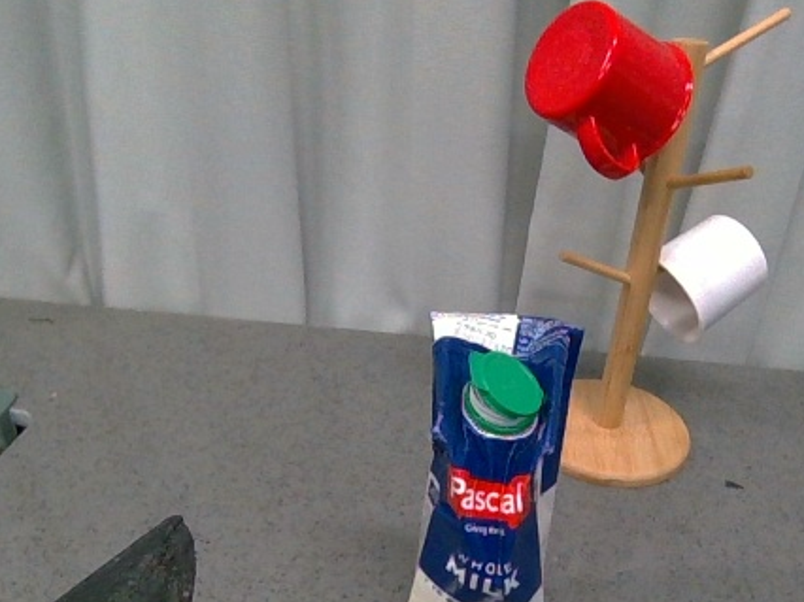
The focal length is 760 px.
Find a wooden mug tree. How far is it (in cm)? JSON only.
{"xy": [625, 438], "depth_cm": 58.9}
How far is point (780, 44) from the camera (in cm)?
55.1
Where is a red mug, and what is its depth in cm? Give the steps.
Pixel: (608, 83)
Edge pixels: (552, 25), (668, 138)
Span in the image = sqrt((668 - 552)^2 + (138 - 25)^2) = 162 px
True span: about 9.2 cm
Depth = focal length * true span / span in the image = 760 * 9.2 / 162 = 43.2 cm
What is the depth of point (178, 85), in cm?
62.5
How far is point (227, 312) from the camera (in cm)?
74.1
